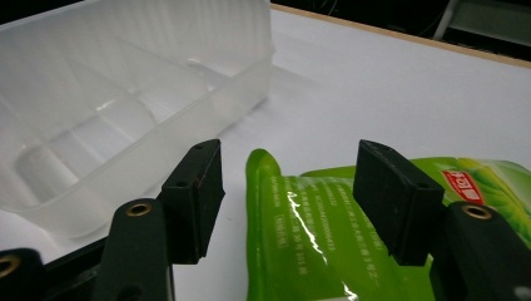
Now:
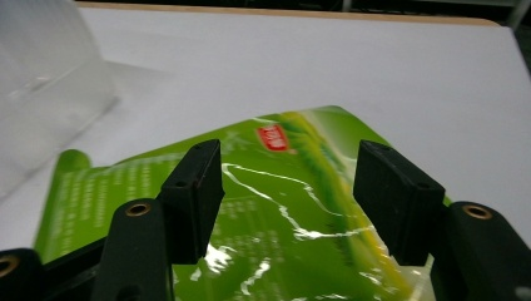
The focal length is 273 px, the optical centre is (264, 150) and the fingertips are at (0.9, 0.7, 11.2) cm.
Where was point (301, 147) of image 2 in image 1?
[501, 206]
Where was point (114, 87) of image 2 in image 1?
[269, 87]
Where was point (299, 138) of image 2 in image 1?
[496, 195]
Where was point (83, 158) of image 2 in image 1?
[270, 161]
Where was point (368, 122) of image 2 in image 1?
out of view
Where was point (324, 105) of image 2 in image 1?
[502, 160]
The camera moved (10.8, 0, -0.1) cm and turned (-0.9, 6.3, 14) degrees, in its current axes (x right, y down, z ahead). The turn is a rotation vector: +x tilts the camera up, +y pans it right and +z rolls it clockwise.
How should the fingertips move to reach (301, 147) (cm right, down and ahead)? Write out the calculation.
In image 1: (501, 206)
Lens distortion: small
Corrected for the turn = (501, 206) rotated by (0.9, -6.3, -14) degrees = (458, 147)
Parallax in x = 458 − 301 = 157 px
Pixels from centre = 458 − 264 = 194 px
Depth = (focal length × move right − pixels from centre × move ahead) / parallax = (273 × 10.8 − 194 × (-0.1)) / 157 = (2948.4 − (-19.4)) / 157 = 2967.8 / 157 = 18.9 cm
Right of the camera = (x − centre x) × depth / focal length = (301 − 264) × 18.9 / 273 = 2.6 cm
Down from the camera = (y − centre y) × depth / focal length = (147 − 150) × 18.9 / 273 = -0.2 cm
From the fingertips = (right, down, depth) − fingertips = (2.6, -0.2, 18.9) − (0.9, 0.7, 11.2) = (1.7, -0.9, 7.7) cm
Is that point where the fingertips would close? no
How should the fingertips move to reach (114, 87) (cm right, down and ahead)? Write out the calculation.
In image 1: (269, 87)
Lens distortion: small
Corrected for the turn = (269, 87) rotated by (0.9, -6.3, -14) degrees = (223, 86)
Parallax in x = 223 − 114 = 109 px
Pixels from centre = 223 − 264 = -41 px
Depth = (focal length × move right − pixels from centre × move ahead) / parallax = (273 × 10.8 − (-41) × (-0.1)) / 109 = (2948.4 − 4.1) / 109 = 2944.3 / 109 = 27.0 cm
Right of the camera ≈ -15.0 cm
Down from the camera ≈ -6.3 cm
From the fingertips = (right, down, depth) − fingertips = (-15.0, -6.3, 27.0) − (0.9, 0.7, 11.2) = (-15.9, -7.0, 15.8) cm
Is that point where the fingertips would close? no
